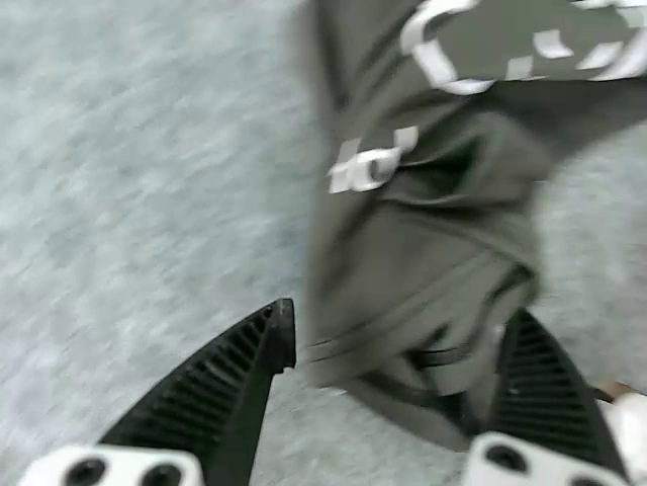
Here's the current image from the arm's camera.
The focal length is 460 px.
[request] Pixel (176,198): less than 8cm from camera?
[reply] No.
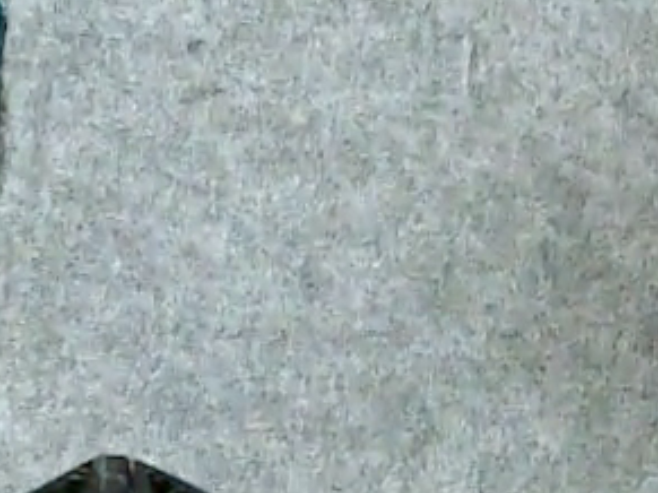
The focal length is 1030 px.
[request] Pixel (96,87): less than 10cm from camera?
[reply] No.
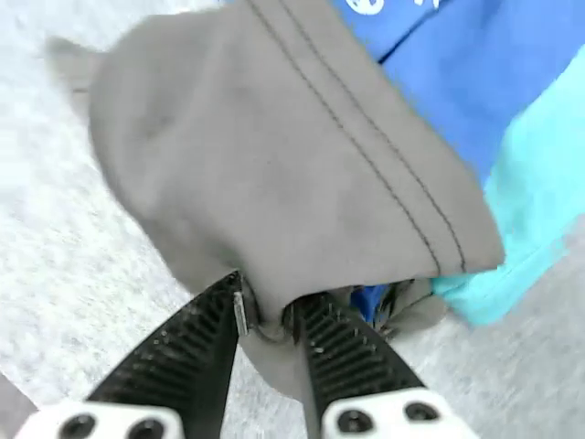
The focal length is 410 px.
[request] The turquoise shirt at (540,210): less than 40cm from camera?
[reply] Yes.
